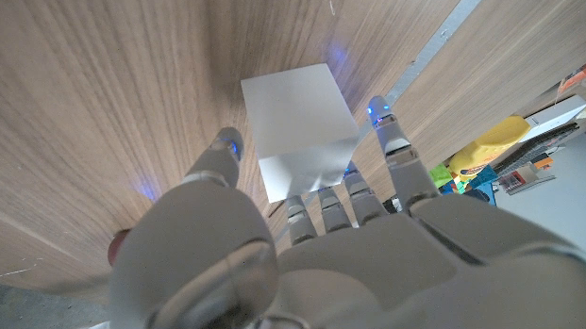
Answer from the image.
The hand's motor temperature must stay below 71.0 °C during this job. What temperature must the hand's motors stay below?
71.0 °C

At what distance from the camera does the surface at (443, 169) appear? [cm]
Roughly 48.8 centimeters.

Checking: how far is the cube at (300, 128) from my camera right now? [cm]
Roughly 13.5 centimeters.

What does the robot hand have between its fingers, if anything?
A white cube

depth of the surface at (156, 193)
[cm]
Roughly 23.6 centimeters.

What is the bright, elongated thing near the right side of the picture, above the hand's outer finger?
It is a yellow object with a smooth, rounded shape, but exactly what it is isn't clear.

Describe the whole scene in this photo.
A grey robotic hand with several fingers reaches over a wood-grain surface, with its fingers around a plain white cube. A group of colourful items, including something bright yellow, is off to the right. Small blue glows show on the fingertips and on the wood.

